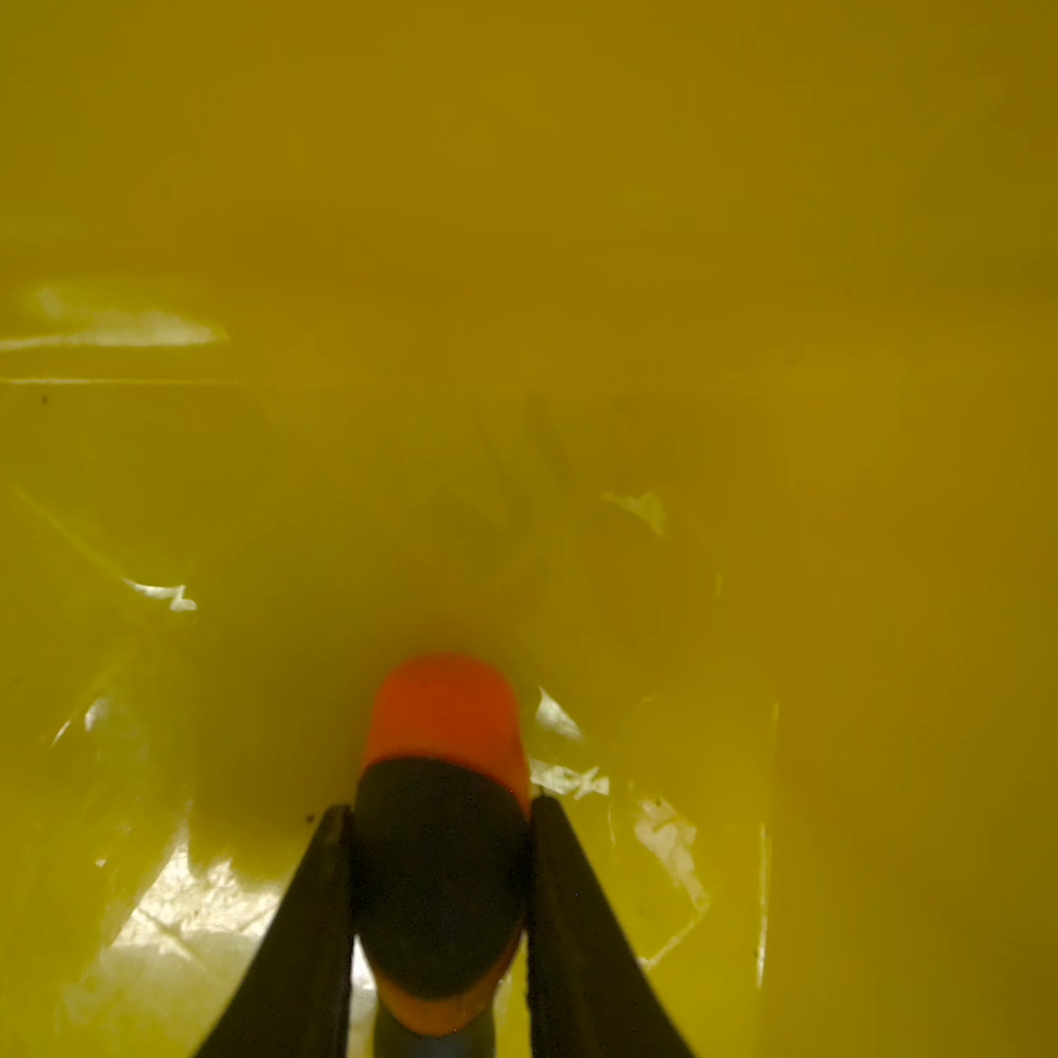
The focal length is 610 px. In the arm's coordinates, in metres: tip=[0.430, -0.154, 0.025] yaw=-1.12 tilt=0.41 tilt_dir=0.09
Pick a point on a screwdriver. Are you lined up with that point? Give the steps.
Screwdriver: at (446, 722)
Going straight down, the gripper lands at: (439, 847)
Error right in the image: about 0.000 m
Error up in the image: about 0.022 m
Image right, in the arm's axes = (cos(yaw), sin(yaw)) = (cos(-1.12), sin(-1.12)) = (0.436, -0.900)
Image up, in the arm's axes = (-sin(yaw), cos(yaw)) = (0.900, 0.436)
Move = error right * image right + error up * image up = 0.000 * (0.436, -0.900) + 0.022 * (0.900, 0.436) = (0.020, 0.010) m
Target = tip + move = (0.430, -0.154) + (0.020, 0.010) = (0.450, -0.144) m
Length of the move = sqrt(0.020^2 + 0.010^2) = 0.022 m
Lined up (within 0.02 m)? 0.022 >= 0.02, so no
